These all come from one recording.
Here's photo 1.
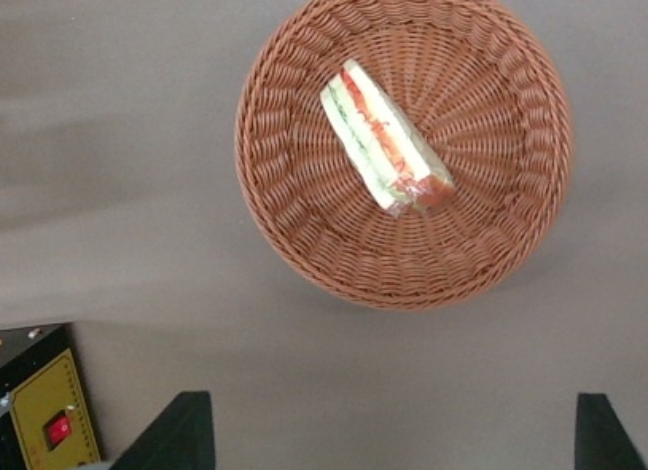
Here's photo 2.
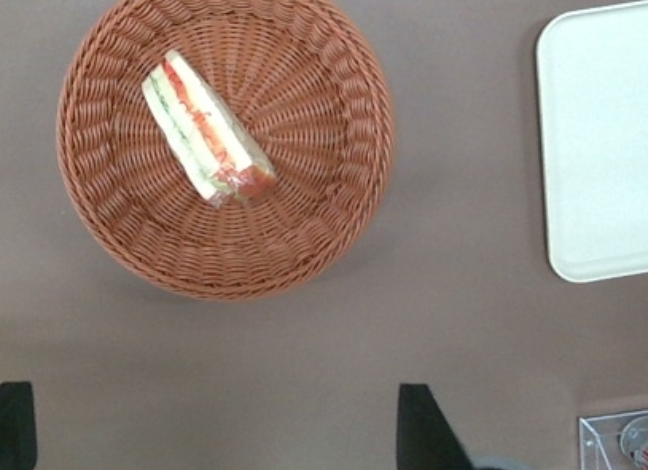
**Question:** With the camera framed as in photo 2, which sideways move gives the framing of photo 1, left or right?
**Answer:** left

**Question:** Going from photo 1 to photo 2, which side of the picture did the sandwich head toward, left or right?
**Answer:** left

